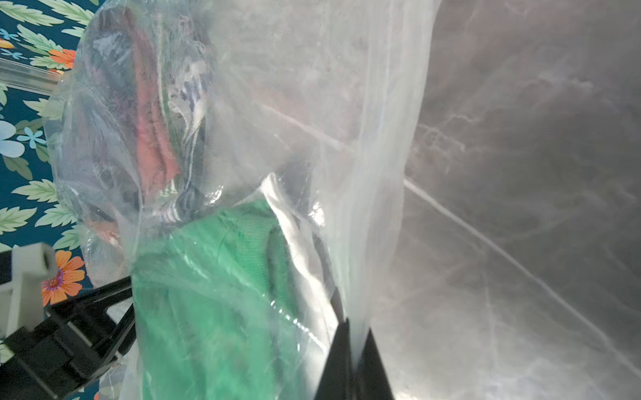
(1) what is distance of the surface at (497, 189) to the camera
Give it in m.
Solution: The camera is 0.112 metres from the surface at (497, 189).
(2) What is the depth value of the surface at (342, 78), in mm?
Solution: Roughly 167 millimetres.
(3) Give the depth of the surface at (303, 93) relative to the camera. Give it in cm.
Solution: The depth is 18.8 centimetres.
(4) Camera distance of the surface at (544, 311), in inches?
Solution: That's 4.0 inches.
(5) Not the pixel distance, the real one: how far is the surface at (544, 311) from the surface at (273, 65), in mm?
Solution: Roughly 216 millimetres in a straight line.
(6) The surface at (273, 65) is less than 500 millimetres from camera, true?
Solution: Yep
